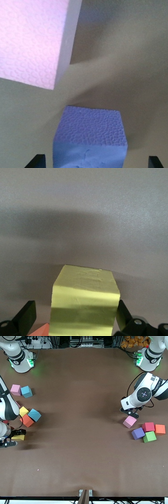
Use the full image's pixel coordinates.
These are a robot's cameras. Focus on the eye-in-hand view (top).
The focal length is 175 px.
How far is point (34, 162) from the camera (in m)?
0.133
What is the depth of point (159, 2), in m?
0.148
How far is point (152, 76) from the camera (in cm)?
17.7
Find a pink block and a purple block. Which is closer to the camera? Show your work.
Pink block: pixel (16, 34), depth ≈ 9.6 cm
Purple block: pixel (89, 156), depth ≈ 14.2 cm
Compare the depths: 9.6 < 14.2
Closer: pink block
